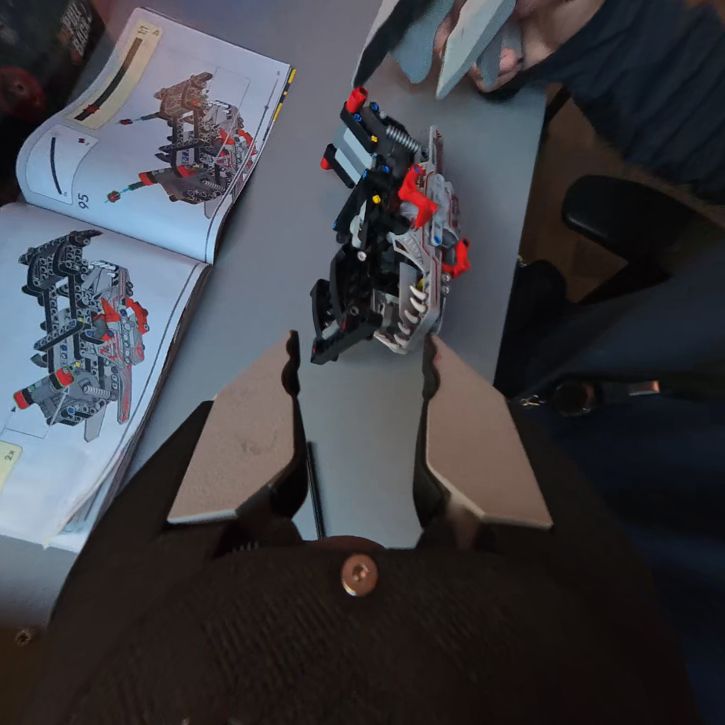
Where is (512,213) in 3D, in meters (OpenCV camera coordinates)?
(0.136, -0.135, 0.275)

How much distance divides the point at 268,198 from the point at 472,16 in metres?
0.168

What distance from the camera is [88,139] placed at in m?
0.209

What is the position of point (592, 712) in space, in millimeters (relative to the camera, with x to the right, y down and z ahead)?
(28, 43, 38)

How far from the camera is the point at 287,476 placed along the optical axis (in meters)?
0.070

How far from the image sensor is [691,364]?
198 mm

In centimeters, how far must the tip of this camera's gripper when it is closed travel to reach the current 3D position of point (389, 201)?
8.7

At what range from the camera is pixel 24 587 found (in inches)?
6.95

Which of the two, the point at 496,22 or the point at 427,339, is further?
the point at 496,22

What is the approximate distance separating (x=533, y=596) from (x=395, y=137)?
0.804 ft

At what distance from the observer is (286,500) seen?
0.072 m

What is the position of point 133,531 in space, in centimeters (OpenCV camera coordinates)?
(-4.5, 3.3, 5.9)

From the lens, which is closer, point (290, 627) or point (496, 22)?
point (290, 627)

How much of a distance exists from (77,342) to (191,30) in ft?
0.889

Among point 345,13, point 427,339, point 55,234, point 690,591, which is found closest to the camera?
point 427,339

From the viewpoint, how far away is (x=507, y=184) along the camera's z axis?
11.01 inches

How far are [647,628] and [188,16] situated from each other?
43.2 centimetres

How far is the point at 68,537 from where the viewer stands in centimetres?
17.4

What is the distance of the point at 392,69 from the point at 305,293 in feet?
0.763

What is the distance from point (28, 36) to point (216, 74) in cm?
11.2

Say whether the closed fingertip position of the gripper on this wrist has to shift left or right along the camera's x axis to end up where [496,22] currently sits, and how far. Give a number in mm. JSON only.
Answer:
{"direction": "right", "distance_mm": 79}

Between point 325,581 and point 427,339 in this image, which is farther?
point 427,339

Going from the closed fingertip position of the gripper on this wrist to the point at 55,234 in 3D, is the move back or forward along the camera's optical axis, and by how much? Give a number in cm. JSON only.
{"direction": "forward", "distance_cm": 4.4}

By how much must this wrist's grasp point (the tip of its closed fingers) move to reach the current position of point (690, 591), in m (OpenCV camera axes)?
(0.180, 0.140, 0.014)

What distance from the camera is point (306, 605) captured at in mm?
46

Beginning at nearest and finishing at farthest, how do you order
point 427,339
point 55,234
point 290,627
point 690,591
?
point 290,627 → point 427,339 → point 690,591 → point 55,234

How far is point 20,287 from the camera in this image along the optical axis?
0.622ft
